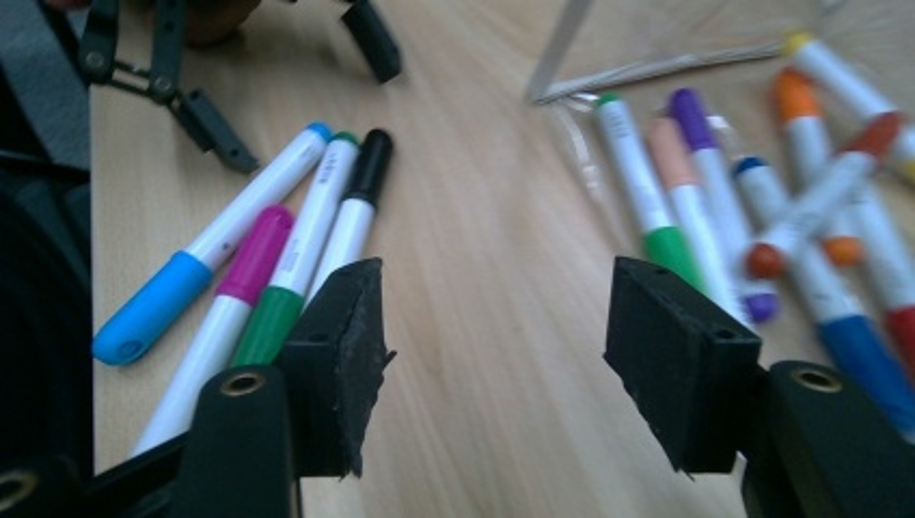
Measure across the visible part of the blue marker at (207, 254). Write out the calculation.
Actual span ≈ 13.1 cm
Edges: (102, 360), (329, 133)
Span in the image = √((329 − 102)² + (360 − 133)²) = 321 px
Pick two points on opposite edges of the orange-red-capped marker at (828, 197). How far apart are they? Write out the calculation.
Actual span ≈ 1.4 cm
Edges: (813, 184), (839, 207)
Span in the image = √((839 − 813)² + (207 − 184)²) = 35 px
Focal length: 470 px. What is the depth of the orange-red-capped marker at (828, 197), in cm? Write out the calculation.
Distance = focal length × actual span ÷ span in the image = 470 × 1.4 ÷ 35 = 18.8 cm
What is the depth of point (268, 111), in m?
0.249
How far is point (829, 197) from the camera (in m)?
0.205
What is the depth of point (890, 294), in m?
0.202
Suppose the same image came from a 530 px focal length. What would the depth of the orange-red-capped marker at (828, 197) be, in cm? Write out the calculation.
Distance = focal length × actual span ÷ span in the image = 530 × 1.4 ÷ 35 = 21.2 cm
